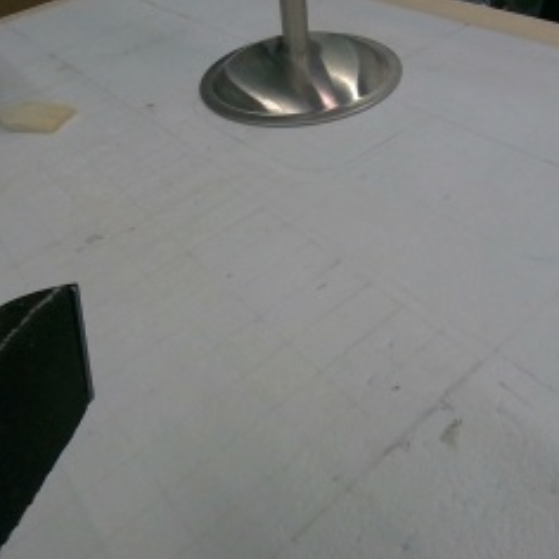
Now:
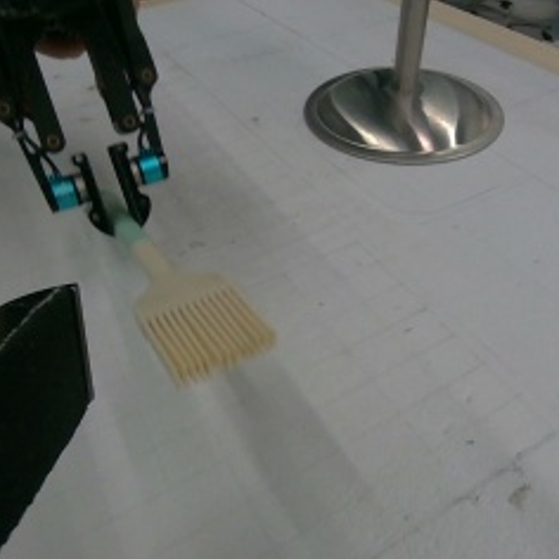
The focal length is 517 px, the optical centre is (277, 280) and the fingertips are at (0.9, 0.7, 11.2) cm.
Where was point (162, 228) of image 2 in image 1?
[57, 228]
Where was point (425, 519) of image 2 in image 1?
[355, 477]
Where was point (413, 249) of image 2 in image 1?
[322, 206]
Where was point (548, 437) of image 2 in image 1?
[475, 367]
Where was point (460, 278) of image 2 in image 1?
[372, 226]
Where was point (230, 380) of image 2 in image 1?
[139, 370]
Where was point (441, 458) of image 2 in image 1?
[367, 409]
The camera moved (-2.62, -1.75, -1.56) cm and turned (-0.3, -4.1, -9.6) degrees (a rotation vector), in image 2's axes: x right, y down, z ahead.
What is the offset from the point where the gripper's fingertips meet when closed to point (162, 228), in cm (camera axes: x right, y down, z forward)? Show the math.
Match in image 1: (57, 228)
Lens distortion: small
Corrected for the turn = (57, 228) rotated by (0.3, 4.1, 9.6) degrees = (111, 195)
Disparity in x = 111 - 162 = -51 px
Pixels from centre = 111 - 277 = -166 px
Depth = (focal length * move right - pixels from centre * move ahead) / disparity = (517 * (-2.62) - (-166) * (-1.56)) / (-51) = (-1354.54 - 258.96) / (-51) = -1613.5 / (-51) = 31.6 cm
Right of the camera = (x - centre x) * depth / focal length = (162 - 277) * 31.6 / 517 = -7.0 cm
Down from the camera = (y - centre y) * depth / focal length = (228 - 280) * 31.6 / 517 = -3.2 cm
Offset = (right, down, depth) - fingertips = (-7.0, -3.2, 31.6) - (0.9, 0.7, 11.2) = (-7.9, -3.9, 20.4) cm
Between the fingers? no
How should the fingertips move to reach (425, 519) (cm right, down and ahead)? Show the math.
Match in image 1: (355, 477)
Lens distortion: small
Corrected for the turn = (355, 477) rotated by (0.3, 4.1, 9.6) degrees = (359, 490)
Disparity in x = 359 - 425 = -66 px
Pixels from centre = 359 - 277 = 82 px
Depth = (focal length * move right - pixels from centre * move ahead) / disparity = (517 * (-2.62) - 82 * (-1.56)) / (-66) = (-1354.54 - (-127.92)) / (-66) = -1226.62 / (-66) = 18.6 cm
Right of the camera = (x - centre x) * depth / focal length = (425 - 277) * 18.6 / 517 = 5.3 cm
Down from the camera = (y - centre y) * depth / focal length = (519 - 280) * 18.6 / 517 = 8.6 cm
Offset = (right, down, depth) - fingertips = (5.3, 8.6, 18.6) - (0.9, 0.7, 11.2) = (4.4, 7.9, 7.4) cm
Between the fingers? no
